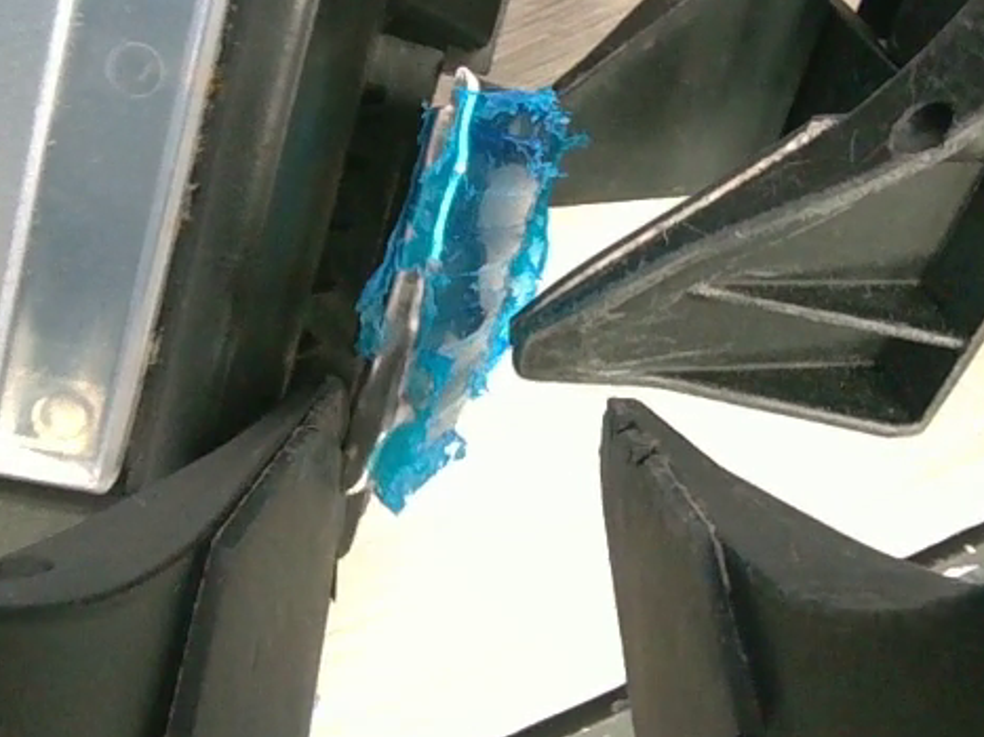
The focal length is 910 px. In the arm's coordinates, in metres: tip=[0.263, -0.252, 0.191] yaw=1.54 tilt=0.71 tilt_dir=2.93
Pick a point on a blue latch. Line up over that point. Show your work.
Blue latch: pixel (456, 287)
Spot straight below the gripper: (454, 388)
Error right in the image ≈ 0.000 m
Error up in the image ≈ 0.018 m
Image right, in the arm's axes = (cos(yaw), sin(yaw)) = (cos(1.54), sin(1.54)) = (0.031, 1.000)
Image up, in the arm's axes = (-sin(yaw), cos(yaw)) = (-1.000, 0.031)
Move = error right · image right + error up · image up = 0.000 · (0.031, 1.000) + 0.018 · (-1.000, 0.031) = (-0.018, 0.001) m
New position = tip + move = (0.263, -0.252) + (-0.018, 0.001) = (0.245, -0.251) m
Length of the move = √((-0.018)² + 0.001²) = 0.018 m
Lined up before the move (within 0.02 m)? 0.018 < 0.02, so yes
